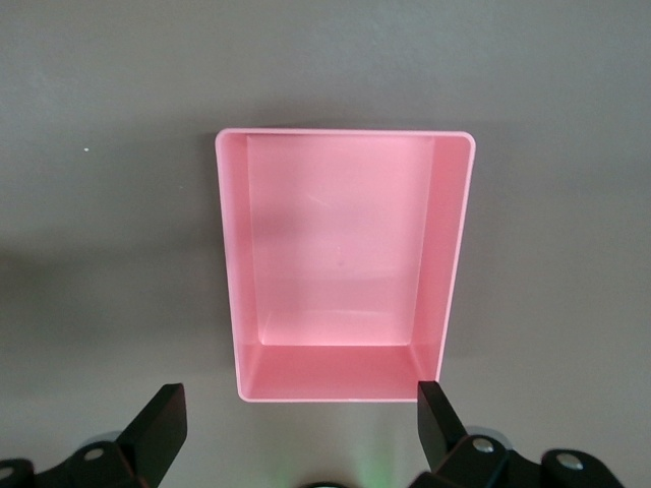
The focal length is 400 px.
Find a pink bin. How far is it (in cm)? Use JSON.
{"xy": [344, 219], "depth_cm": 49.2}
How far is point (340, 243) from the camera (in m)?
0.51
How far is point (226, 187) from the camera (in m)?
0.39
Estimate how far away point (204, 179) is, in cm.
47.0
